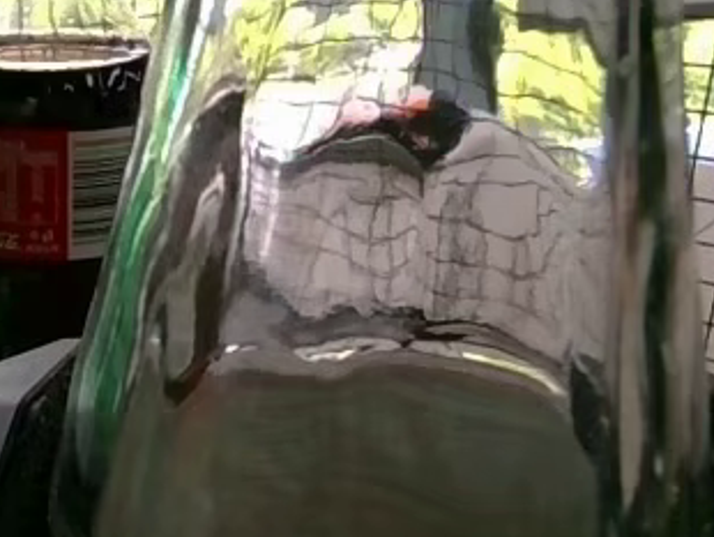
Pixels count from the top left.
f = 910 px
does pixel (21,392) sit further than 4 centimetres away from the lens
yep
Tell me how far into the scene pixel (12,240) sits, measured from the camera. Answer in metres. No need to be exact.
0.21
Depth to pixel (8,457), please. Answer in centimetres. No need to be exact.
6
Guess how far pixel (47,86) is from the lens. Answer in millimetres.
196
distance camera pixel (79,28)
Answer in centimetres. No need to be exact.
21
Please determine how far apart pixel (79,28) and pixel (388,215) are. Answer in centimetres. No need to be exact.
16
